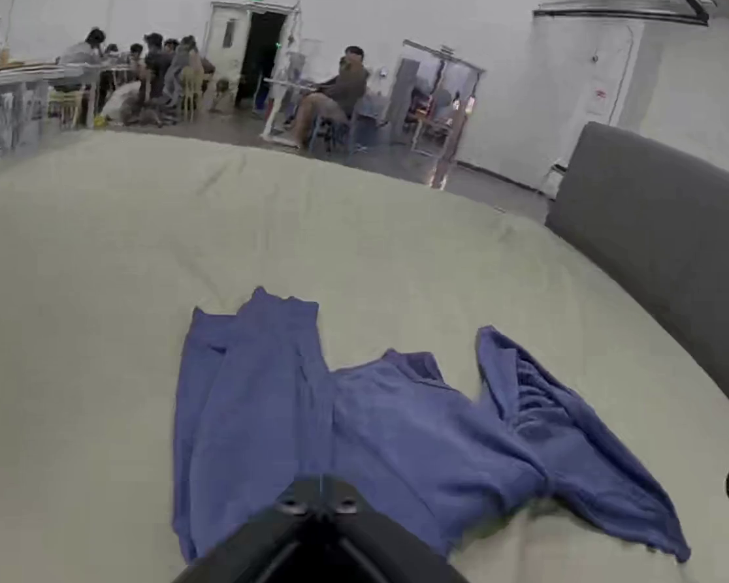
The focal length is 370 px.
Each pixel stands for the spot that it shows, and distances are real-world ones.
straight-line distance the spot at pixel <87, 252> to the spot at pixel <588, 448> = 68.3 cm.
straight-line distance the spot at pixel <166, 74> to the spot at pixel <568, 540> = 492.4 cm.
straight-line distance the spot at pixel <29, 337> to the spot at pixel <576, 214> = 163.0 cm.
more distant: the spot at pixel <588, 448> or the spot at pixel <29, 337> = The spot at pixel <588, 448>.
